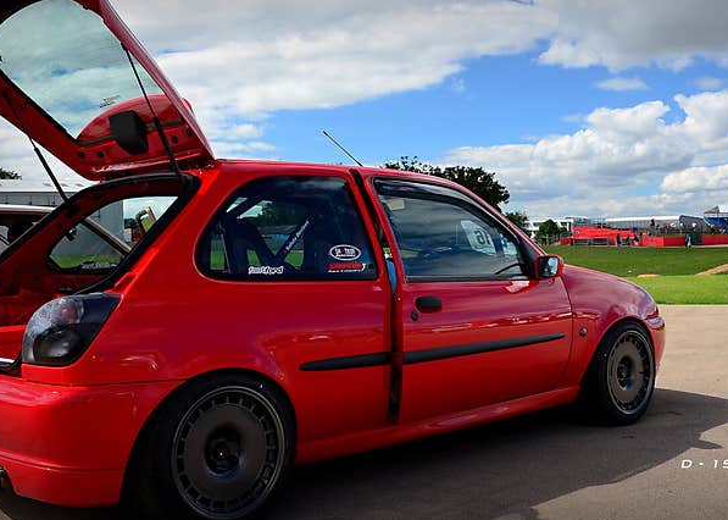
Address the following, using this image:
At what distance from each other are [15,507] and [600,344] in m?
3.52

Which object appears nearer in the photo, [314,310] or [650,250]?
[314,310]

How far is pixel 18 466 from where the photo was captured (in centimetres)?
319

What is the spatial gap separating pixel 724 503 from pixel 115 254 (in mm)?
3704

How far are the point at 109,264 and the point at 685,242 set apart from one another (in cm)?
8064

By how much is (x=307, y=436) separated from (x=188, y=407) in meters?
0.68

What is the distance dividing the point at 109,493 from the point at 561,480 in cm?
224

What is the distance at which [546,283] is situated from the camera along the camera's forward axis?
4.87m

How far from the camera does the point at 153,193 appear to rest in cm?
407

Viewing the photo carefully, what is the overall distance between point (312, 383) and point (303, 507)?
0.64 m

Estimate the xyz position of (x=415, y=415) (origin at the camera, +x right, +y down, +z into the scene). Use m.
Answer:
(0.27, 0.81, 4.08)

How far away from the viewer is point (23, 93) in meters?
4.14

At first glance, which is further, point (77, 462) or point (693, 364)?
point (693, 364)

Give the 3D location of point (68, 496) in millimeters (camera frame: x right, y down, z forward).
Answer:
(-1155, 927, 3116)

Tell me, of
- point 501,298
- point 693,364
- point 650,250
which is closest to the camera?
point 501,298

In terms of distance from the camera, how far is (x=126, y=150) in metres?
4.02

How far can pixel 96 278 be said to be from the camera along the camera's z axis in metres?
4.90

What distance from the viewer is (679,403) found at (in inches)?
230

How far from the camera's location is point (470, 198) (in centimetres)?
479

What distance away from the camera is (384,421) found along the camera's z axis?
399 cm

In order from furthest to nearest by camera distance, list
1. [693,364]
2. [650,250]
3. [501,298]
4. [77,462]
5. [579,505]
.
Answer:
[650,250] → [693,364] → [501,298] → [579,505] → [77,462]

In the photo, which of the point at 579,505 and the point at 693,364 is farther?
the point at 693,364

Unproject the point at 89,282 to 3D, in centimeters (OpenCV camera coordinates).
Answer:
(-167, 14, 487)
